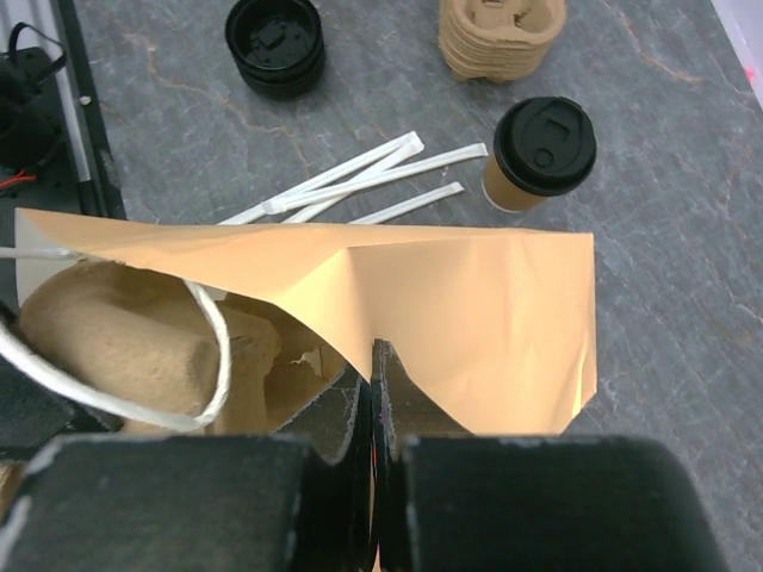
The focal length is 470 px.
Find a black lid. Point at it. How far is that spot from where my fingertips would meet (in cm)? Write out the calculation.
Where the fingertips would meet: at (373, 352), depth: about 14.9 cm
Black lid: at (544, 143), depth: about 38.6 cm
Forward = object depth - fingertip depth = 38.6 - 14.9 = 23.7 cm
Right of the fingertips: about 13.9 cm
Down from the fingertips: about -14.0 cm
Straight-line distance = sqrt(forward^2 + right^2 + down^2) = sqrt(23.7^2 + 13.9^2 + (-14.0)^2) = 30.8 cm
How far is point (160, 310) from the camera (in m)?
0.154
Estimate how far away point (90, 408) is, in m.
0.128
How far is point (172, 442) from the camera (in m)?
0.033
